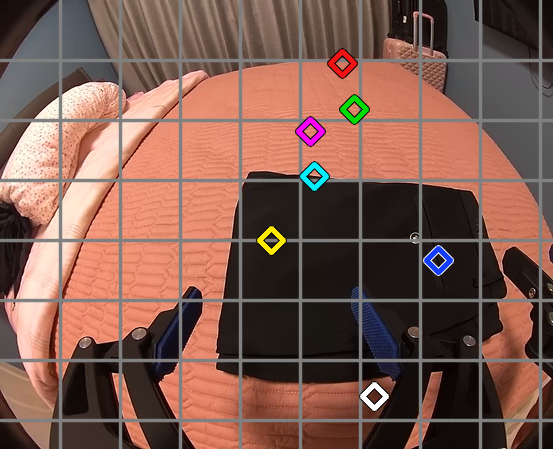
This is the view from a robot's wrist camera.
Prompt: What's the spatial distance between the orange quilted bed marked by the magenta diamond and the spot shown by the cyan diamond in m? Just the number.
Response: 0.166

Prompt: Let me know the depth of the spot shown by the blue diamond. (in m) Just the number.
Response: 0.188

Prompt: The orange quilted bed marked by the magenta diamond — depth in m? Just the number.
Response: 0.408

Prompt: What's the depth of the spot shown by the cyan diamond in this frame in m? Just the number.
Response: 0.303

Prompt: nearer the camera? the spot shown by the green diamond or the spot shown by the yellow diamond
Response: spot shown by the yellow diamond

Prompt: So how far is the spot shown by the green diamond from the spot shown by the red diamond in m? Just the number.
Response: 0.609

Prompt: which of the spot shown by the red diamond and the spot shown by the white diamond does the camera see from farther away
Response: spot shown by the red diamond

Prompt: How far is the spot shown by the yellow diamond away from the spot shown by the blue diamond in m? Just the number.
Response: 0.202

